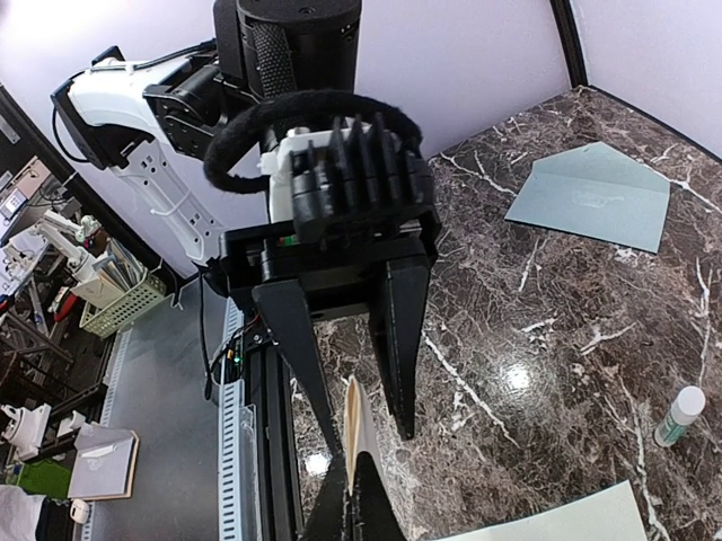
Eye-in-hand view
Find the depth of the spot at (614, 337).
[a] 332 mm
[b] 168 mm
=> a
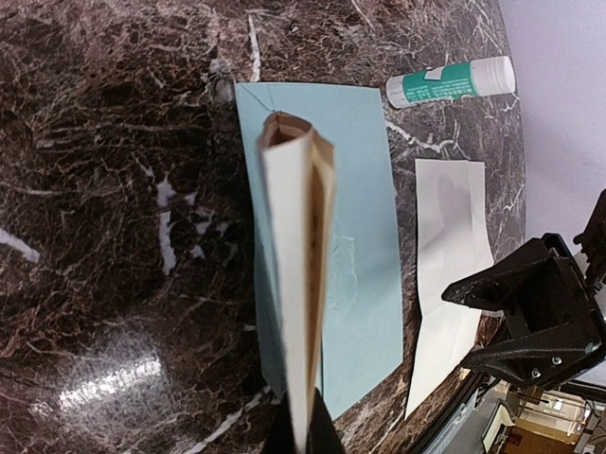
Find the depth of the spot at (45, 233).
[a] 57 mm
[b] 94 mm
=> b
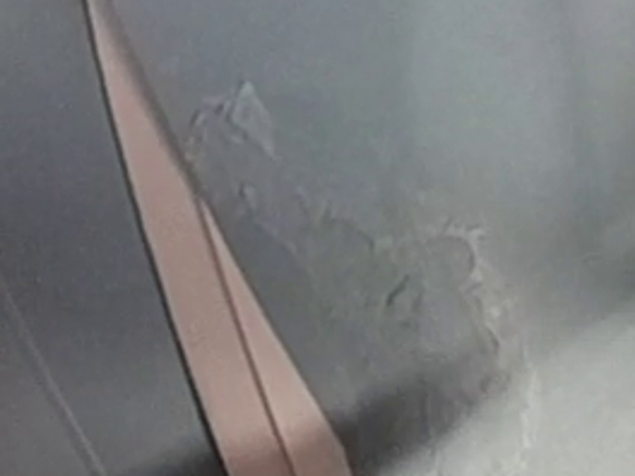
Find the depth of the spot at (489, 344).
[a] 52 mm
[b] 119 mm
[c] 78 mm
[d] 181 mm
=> b
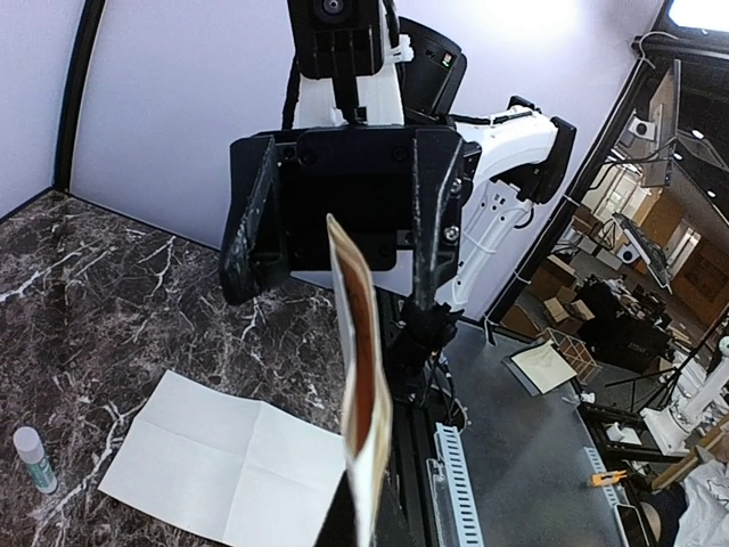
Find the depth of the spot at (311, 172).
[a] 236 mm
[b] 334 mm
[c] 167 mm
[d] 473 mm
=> c
